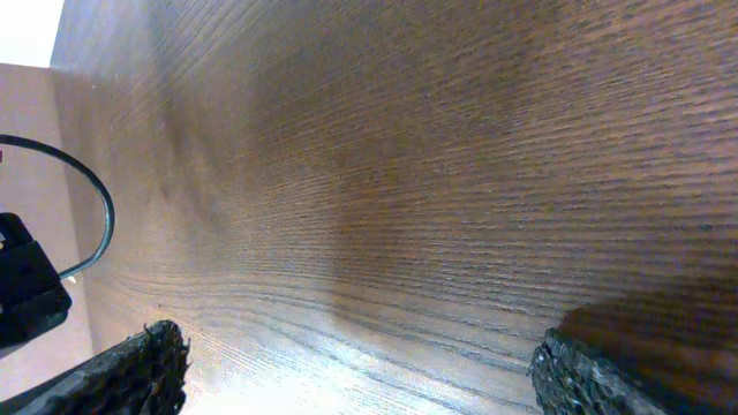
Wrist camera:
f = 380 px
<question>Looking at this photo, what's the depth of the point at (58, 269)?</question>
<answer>63.7 cm.</answer>
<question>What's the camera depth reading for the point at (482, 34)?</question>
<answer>10.2 cm.</answer>
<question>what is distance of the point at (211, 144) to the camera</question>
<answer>22.1 cm.</answer>
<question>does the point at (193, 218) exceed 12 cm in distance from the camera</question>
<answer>Yes.</answer>
